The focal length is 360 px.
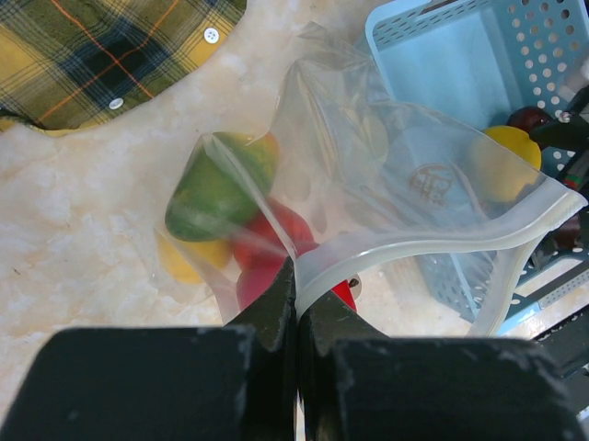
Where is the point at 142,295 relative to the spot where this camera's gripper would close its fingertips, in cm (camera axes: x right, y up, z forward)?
(-14.3, -4.8, 17.5)

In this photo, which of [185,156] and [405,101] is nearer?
[185,156]

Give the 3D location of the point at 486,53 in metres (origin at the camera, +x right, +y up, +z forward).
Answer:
(0.204, 0.182, 0.387)

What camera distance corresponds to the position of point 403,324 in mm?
388

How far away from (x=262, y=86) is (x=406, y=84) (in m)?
0.149

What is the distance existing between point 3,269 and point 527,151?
18.77 inches

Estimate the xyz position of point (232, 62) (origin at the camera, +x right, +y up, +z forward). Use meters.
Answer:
(-0.061, 0.147, 0.329)

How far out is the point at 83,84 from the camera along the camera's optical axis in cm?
30.0

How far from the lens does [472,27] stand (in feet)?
1.251

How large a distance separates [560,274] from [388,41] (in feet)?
0.934

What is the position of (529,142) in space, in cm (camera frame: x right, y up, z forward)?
(21.8, 7.4, 33.6)

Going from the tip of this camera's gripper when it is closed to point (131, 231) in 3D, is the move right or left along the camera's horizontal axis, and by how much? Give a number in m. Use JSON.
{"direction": "left", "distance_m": 0.151}

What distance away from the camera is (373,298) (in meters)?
0.378

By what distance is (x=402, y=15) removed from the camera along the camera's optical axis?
284 mm

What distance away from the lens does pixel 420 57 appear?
0.370 meters

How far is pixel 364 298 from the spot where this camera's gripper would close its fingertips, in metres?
0.245

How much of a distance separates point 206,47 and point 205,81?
2.8 centimetres

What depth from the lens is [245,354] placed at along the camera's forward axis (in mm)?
35

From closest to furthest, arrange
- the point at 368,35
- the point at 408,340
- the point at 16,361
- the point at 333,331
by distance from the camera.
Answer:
1. the point at 408,340
2. the point at 333,331
3. the point at 368,35
4. the point at 16,361

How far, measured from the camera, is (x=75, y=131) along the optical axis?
0.993 ft

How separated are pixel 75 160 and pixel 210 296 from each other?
167mm

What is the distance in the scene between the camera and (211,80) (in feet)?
1.070

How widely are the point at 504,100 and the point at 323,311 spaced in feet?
1.340

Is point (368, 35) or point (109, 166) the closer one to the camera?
point (368, 35)

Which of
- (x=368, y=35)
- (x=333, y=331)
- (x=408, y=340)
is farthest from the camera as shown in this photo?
(x=368, y=35)

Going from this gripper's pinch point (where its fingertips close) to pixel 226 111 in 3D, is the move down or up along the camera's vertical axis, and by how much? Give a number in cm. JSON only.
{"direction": "up", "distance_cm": 12.0}

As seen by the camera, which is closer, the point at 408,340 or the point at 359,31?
the point at 408,340
